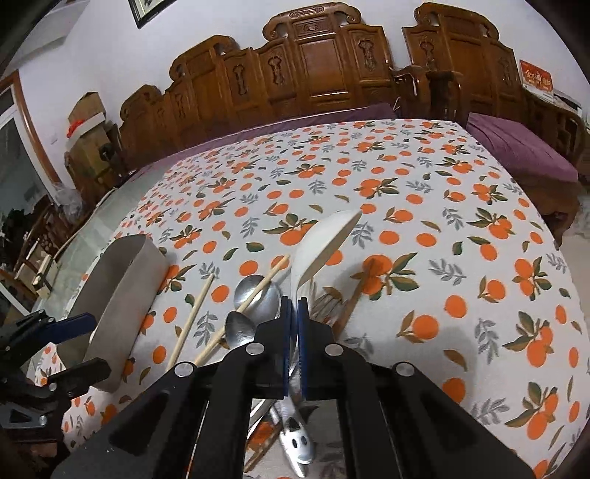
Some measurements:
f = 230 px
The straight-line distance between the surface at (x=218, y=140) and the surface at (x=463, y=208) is 126 centimeters.
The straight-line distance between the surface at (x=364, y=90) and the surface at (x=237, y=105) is 70 centimeters.
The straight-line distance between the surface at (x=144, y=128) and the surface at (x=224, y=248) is 177 centimeters.
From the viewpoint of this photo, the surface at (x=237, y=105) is 109 centimeters away.
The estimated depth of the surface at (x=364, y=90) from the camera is 87 centimeters.
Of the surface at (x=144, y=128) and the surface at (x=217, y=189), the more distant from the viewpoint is the surface at (x=144, y=128).
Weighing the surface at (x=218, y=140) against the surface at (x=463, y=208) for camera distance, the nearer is the surface at (x=463, y=208).
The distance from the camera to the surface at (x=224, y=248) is 27 centimeters.
